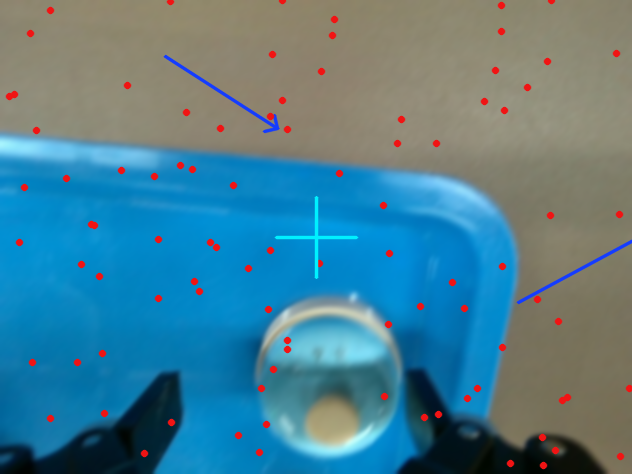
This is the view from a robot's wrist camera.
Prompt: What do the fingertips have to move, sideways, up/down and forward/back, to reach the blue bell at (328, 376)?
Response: 1.4 centimeters to the right, 1.1 centimeters up, 2.1 centimeters back

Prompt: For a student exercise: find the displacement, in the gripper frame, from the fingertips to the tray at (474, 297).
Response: 7.0 centimeters to the right, 3.9 centimeters up, 1.6 centimeters back

